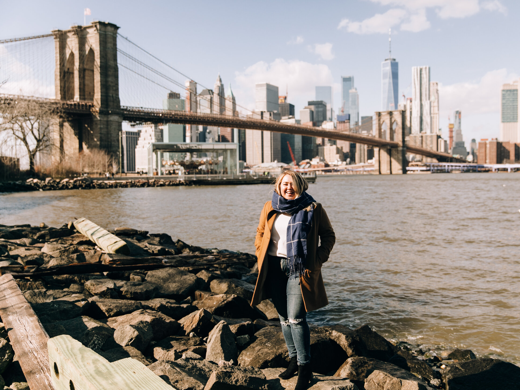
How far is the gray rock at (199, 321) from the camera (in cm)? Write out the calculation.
Edge pixels: (178, 322), (217, 322)
Physical size ≈ 35.7 cm
Size in the image = 217 − 178 = 39 px
Focal length ≈ 420 px
Distance = focal length × physical size / size in the image = 420 × 35.7 / 39 = 384.5 cm
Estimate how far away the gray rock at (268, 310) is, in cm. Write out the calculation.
Edge pixels: (262, 300), (277, 318)
Physical size ≈ 29.3 cm
Size in the image = √((277 − 262)² + (318 − 300)²) = 23 px
Distance = focal length × physical size / size in the image = 420 × 29.3 / 23 = 535.0 cm
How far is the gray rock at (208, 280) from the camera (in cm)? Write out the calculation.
Edge pixels: (196, 277), (223, 277)
Physical size ≈ 37.3 cm
Size in the image = 223 − 196 = 27 px
Distance = focal length × physical size / size in the image = 420 × 37.3 / 27 = 580.2 cm
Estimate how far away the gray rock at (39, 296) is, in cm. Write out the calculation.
Edge pixels: (26, 300), (52, 296)
Physical size ≈ 25.4 cm
Size in the image = √((52 − 26)² + (300 − 296)²) = 26 px
Distance = focal length × physical size / size in the image = 420 × 25.4 / 26 = 410.3 cm
